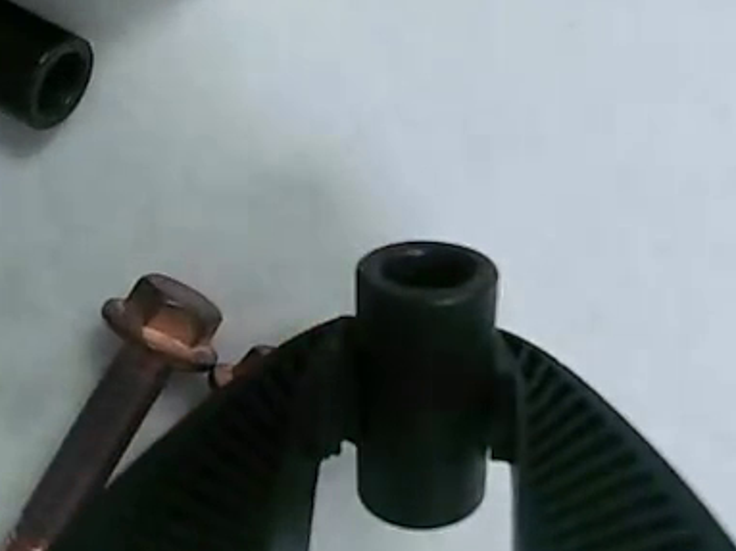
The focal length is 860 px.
Camera distance of pixel <85, 256>?
A) 0.10 m B) 0.06 m C) 0.04 m D) 0.17 m
Answer: D)
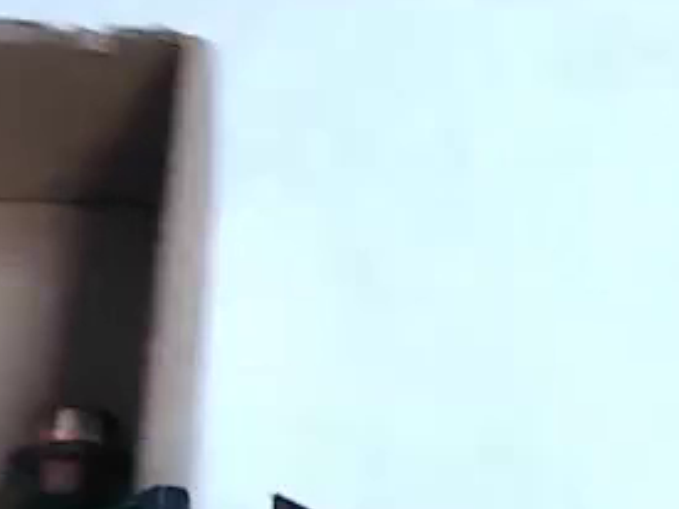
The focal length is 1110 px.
Camera distance of pixel <581, 149>?
A) 0.11 m B) 0.23 m
Answer: B)
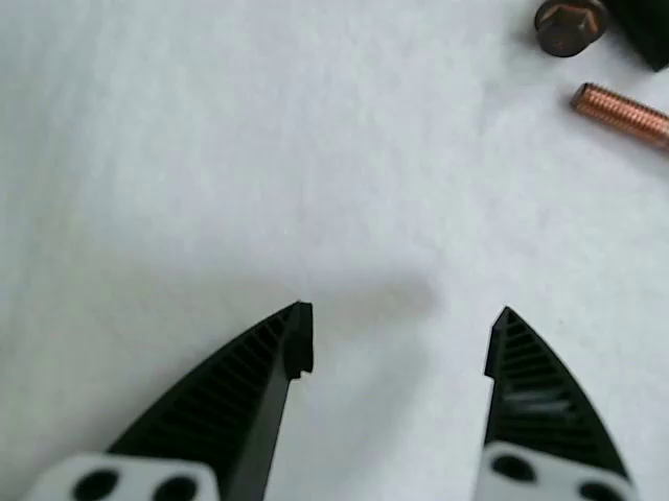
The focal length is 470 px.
Camera distance of pixel <559, 87>?
A) 0.29 m B) 0.09 m C) 0.16 m D) 0.05 m
Answer: C)
